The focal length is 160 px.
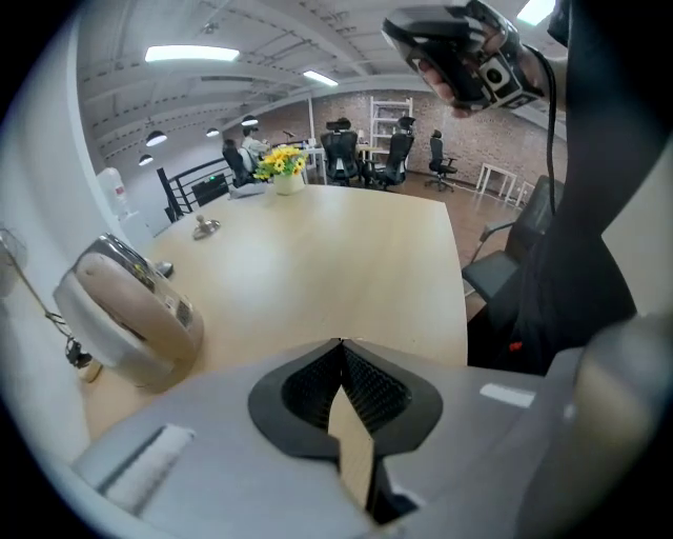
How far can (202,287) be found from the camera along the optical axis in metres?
0.24

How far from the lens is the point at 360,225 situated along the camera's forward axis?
364mm

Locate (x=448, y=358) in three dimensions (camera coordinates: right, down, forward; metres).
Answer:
(0.126, 0.104, 0.147)

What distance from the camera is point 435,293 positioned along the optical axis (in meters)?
0.21

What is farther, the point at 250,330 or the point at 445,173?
the point at 445,173

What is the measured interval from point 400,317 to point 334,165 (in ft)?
8.07

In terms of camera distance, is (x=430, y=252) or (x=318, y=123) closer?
(x=430, y=252)

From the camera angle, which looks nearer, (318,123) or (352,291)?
(352,291)

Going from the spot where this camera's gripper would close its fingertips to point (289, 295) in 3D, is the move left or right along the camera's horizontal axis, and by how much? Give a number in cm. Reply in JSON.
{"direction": "left", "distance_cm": 8.1}

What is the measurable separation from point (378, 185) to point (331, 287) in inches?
111.73

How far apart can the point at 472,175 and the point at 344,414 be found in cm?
542.9

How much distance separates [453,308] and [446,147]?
198.98 inches

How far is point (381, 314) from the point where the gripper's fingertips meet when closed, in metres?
0.10

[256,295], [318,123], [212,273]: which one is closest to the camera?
[256,295]

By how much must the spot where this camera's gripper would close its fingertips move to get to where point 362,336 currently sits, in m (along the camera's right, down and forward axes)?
(0.020, 0.028, 0.068)

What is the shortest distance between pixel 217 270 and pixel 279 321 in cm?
19.7

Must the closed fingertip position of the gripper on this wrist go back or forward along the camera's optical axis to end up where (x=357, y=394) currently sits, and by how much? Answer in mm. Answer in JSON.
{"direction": "back", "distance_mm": 22}

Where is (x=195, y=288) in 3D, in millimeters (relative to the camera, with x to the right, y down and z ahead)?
(-273, 40, 239)

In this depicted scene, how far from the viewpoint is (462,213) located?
2217 millimetres

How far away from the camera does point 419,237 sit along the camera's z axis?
32.2cm

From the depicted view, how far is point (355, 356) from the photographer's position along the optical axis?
0.09 m

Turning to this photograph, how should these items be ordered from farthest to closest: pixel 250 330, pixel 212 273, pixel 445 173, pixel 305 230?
pixel 445 173 → pixel 305 230 → pixel 212 273 → pixel 250 330

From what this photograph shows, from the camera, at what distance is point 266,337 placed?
18.0 centimetres

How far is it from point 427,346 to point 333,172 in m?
2.50

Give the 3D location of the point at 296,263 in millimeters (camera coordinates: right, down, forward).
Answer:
(-77, -7, 278)

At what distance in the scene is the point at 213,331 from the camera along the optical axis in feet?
0.60

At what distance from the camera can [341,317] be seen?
19.9 centimetres
